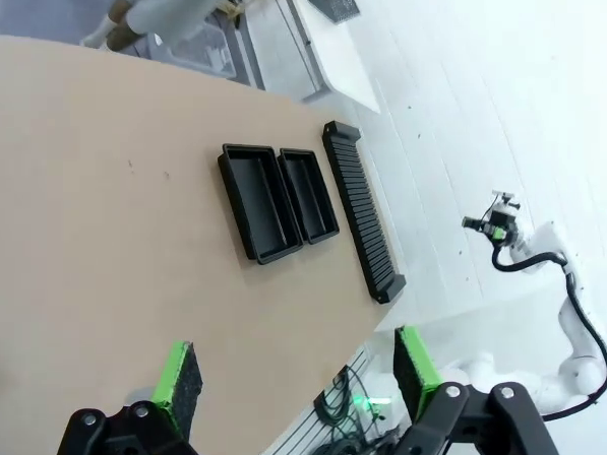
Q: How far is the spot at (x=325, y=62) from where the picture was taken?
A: The camera is 1.164 m from the spot at (x=325, y=62).
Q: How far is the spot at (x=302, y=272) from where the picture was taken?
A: The camera is 0.672 m from the spot at (x=302, y=272).
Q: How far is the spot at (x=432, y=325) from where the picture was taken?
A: The camera is 2.022 m from the spot at (x=432, y=325).
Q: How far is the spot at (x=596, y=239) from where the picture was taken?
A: The camera is 1.495 m from the spot at (x=596, y=239).
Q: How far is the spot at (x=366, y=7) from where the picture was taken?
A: The camera is 1.983 m from the spot at (x=366, y=7).
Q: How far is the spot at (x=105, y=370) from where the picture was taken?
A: The camera is 0.309 m from the spot at (x=105, y=370).
